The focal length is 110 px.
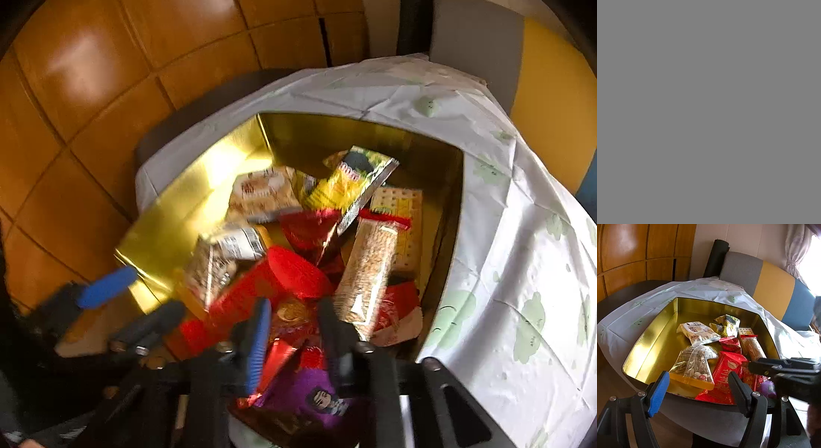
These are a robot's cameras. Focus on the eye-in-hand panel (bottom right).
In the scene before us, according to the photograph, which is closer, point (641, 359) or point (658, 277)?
point (641, 359)

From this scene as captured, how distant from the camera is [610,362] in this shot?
6.75 inches

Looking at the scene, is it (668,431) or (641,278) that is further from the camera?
(641,278)

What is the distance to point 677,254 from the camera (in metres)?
0.86

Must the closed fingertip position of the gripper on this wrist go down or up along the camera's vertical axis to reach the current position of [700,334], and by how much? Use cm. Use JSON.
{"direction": "up", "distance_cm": 4.8}

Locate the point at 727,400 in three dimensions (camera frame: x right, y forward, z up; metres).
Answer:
(0.031, 0.136, -0.096)

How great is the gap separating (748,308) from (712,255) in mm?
921

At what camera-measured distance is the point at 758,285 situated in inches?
33.64

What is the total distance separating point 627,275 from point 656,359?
739 millimetres

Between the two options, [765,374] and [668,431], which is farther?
[668,431]

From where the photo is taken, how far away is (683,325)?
23.7 centimetres

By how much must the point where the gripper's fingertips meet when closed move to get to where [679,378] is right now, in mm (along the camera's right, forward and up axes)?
(-32, 24, -22)

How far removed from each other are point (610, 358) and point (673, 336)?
178mm

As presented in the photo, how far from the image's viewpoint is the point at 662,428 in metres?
0.45

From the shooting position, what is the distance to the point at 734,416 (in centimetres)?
13.6

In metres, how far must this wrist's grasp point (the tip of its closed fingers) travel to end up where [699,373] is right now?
0.03

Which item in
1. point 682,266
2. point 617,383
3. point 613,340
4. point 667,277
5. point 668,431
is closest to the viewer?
point 613,340

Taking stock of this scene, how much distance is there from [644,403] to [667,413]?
120 mm

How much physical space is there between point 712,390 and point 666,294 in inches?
16.70

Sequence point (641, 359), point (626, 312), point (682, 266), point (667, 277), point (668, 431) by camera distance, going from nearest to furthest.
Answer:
1. point (641, 359)
2. point (626, 312)
3. point (668, 431)
4. point (667, 277)
5. point (682, 266)

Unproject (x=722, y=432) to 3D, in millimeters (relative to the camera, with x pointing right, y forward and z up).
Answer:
(27, 116, -152)

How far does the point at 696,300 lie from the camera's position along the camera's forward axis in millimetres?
311

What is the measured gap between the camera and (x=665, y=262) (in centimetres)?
78.5

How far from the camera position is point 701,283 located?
636 mm

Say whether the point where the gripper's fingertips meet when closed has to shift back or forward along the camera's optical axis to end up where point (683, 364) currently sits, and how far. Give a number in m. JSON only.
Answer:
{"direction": "forward", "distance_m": 0.039}

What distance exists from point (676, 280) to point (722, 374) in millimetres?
1241

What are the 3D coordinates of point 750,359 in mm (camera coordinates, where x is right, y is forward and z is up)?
(89, 212, -48)
